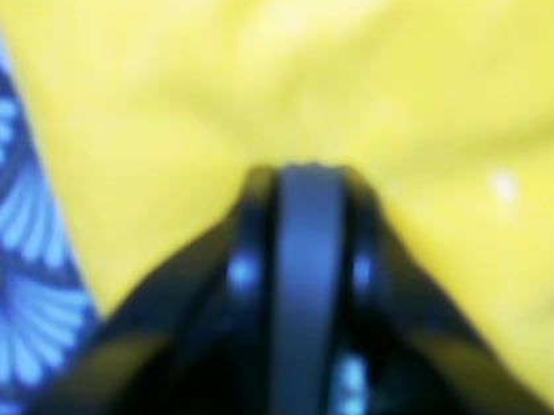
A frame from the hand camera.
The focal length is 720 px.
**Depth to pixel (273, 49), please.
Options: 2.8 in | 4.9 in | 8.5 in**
4.9 in

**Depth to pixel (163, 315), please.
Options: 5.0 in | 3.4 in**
3.4 in

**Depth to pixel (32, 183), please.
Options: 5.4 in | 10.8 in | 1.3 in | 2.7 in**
5.4 in

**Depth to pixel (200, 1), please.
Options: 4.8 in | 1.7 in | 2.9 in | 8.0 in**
4.8 in

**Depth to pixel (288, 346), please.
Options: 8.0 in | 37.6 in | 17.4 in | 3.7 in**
3.7 in

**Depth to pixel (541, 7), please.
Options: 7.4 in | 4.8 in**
4.8 in

